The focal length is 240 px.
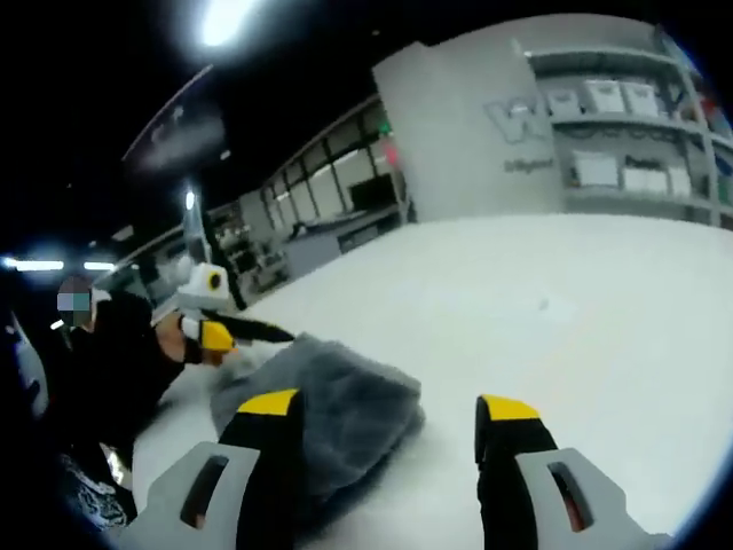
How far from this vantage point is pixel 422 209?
2657 millimetres

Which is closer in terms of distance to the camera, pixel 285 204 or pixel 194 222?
pixel 194 222

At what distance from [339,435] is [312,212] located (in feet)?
17.770

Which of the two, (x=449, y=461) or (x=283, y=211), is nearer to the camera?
(x=449, y=461)

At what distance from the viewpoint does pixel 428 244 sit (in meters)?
0.692

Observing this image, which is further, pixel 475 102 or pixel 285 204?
pixel 285 204

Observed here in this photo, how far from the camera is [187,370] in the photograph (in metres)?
0.379

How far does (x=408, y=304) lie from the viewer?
1.284 feet

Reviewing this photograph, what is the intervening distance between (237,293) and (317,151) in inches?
171.84

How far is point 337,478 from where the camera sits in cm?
11.9

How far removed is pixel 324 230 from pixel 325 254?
25.2cm

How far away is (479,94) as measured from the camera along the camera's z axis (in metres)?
1.732

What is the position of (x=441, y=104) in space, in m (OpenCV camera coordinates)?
(0.622, -1.907, 1.981)

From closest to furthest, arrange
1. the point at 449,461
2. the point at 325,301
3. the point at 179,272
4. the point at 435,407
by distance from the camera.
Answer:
the point at 449,461, the point at 435,407, the point at 179,272, the point at 325,301

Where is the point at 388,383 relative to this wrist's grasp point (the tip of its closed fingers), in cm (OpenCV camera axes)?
(-0.7, 1.1, 2.8)

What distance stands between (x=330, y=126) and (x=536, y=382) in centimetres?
446.6

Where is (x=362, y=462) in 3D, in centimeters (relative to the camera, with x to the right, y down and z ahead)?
(-1.3, 11.6, 12.9)

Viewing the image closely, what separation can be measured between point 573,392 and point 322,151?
16.173ft

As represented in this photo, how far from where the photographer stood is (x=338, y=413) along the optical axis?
0.152 metres

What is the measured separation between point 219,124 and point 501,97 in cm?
245.3

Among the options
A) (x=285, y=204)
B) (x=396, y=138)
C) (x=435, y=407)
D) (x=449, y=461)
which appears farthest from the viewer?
(x=285, y=204)

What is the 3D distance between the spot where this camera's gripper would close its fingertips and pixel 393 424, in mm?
39

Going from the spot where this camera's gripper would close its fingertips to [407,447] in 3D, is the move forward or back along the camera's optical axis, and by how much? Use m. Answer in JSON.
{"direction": "forward", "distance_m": 0.036}

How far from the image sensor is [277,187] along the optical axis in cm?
535.0

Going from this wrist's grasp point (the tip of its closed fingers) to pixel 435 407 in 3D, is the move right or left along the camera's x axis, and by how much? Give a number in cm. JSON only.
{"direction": "right", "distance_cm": 3.6}

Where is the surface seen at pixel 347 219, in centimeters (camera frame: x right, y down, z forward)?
(-36.2, -68.9, 244.2)

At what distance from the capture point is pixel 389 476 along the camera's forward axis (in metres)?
0.142
